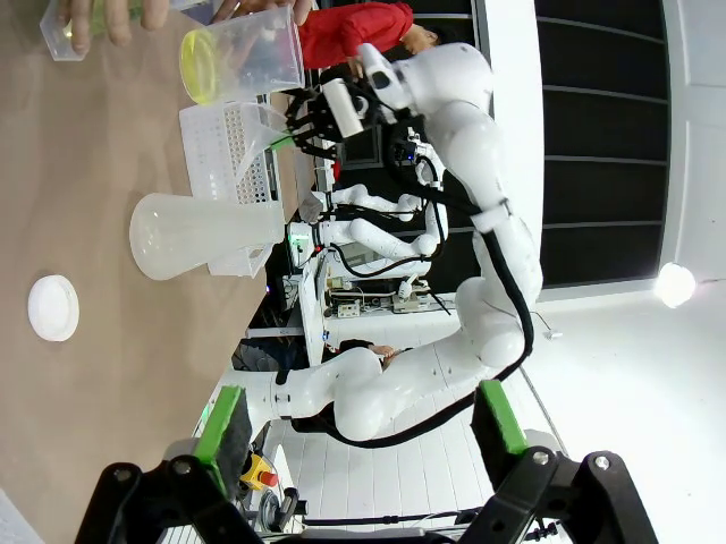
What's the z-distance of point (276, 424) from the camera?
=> Somewhere near 337.8 cm.
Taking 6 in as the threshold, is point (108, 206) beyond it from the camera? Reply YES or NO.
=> YES
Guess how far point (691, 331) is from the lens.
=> It's about 392.7 cm away.
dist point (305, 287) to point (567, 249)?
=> That's roughly 396.7 cm.
